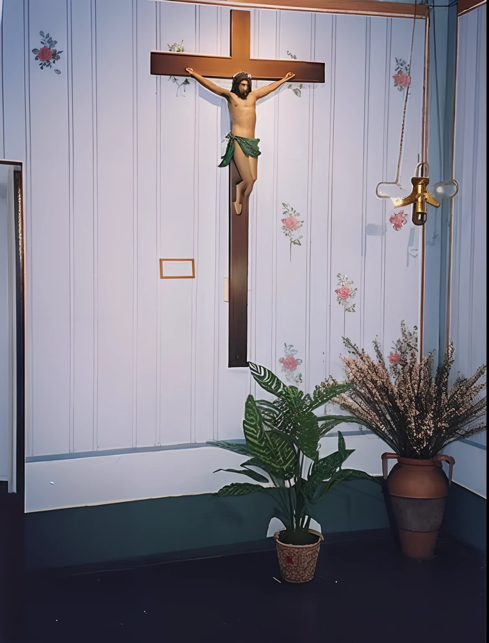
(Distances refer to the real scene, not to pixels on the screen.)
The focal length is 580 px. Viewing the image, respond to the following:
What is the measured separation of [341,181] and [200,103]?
0.71 meters

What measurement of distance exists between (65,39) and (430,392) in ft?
6.82

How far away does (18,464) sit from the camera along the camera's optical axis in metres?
2.35

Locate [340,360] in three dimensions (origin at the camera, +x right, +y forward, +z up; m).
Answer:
(0.44, 2.67, -0.18)

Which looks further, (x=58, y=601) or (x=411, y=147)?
(x=411, y=147)

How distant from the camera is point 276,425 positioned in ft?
8.03

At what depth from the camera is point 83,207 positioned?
93.8 inches

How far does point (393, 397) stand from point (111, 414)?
1.19 m

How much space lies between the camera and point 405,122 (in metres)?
2.68

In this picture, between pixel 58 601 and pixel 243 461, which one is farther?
pixel 243 461

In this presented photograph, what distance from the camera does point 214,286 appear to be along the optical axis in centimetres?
253

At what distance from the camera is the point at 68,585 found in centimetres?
228

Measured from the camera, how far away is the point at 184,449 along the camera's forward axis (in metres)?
2.52

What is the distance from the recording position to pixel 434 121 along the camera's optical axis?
2.70 meters

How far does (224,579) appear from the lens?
7.68ft

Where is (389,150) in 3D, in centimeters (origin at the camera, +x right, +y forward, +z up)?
(67, 267, 78)

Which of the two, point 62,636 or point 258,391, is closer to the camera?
point 62,636

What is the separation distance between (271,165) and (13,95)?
3.53ft

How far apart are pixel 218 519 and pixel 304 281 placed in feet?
3.66

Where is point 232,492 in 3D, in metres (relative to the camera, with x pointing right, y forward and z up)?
(-0.05, 2.29, -0.67)

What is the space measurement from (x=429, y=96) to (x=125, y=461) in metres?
2.13
